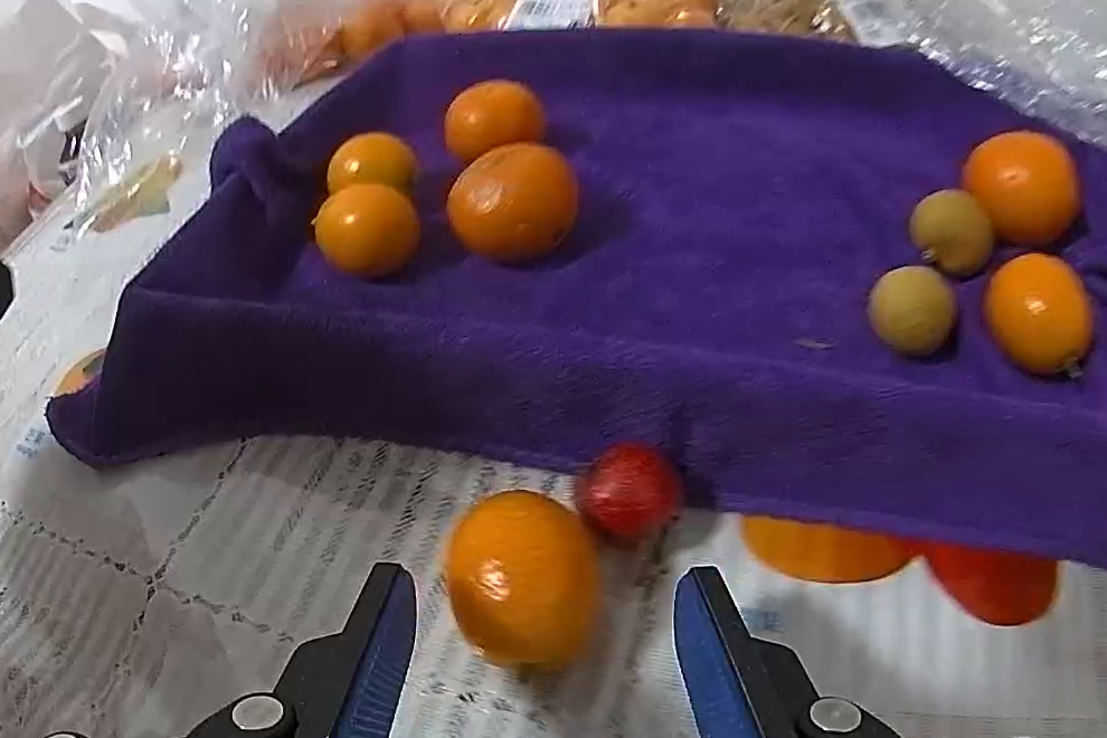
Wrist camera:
will need to grip the loose orange at 524,577, how wide is it
Just about 3.1 centimeters.
What is the true 3D distance from the purple towel at 642,362 to the loose orange at 524,577?
4.9 centimeters or so.
Estimate how far from the lens the purple towel at 642,362 is.
Looks like 13.9 centimeters.
How far does the camera sit from the loose orange at 524,577?
Its depth is about 12.2 centimeters.
